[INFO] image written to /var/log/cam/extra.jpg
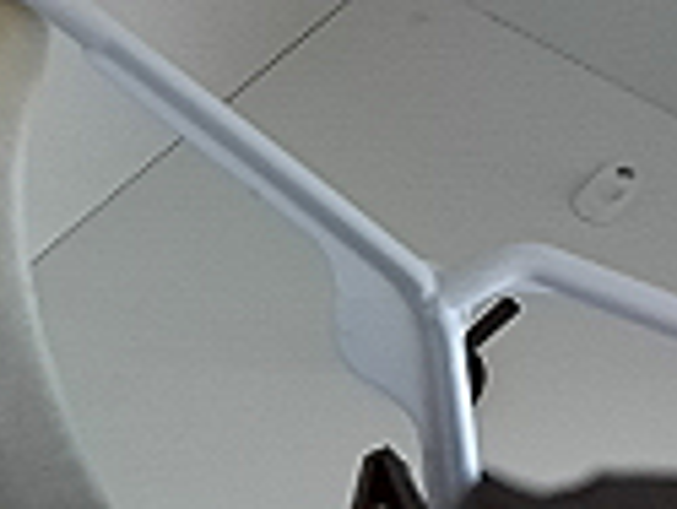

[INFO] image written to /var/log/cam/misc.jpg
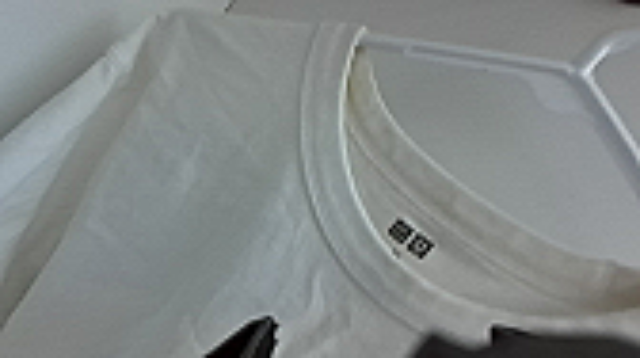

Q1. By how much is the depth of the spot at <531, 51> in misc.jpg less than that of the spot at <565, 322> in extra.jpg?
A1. 5.3 centimetres.

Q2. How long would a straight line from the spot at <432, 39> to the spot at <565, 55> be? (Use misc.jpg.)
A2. Around 8.2 centimetres.

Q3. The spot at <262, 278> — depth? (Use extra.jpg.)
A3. Around 29.2 centimetres.

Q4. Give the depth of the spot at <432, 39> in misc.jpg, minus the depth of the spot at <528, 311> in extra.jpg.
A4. -4.0 centimetres.

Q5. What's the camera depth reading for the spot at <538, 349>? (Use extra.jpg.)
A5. Around 26.7 centimetres.

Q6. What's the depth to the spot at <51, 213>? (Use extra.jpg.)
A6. Around 30.7 centimetres.

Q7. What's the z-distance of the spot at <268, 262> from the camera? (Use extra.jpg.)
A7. Around 29.6 centimetres.

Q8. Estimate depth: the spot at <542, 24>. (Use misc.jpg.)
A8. Around 21.7 centimetres.

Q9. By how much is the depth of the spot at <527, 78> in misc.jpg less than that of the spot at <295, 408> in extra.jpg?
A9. 4.4 centimetres.

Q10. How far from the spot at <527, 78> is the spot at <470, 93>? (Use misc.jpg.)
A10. Around 3.5 centimetres.

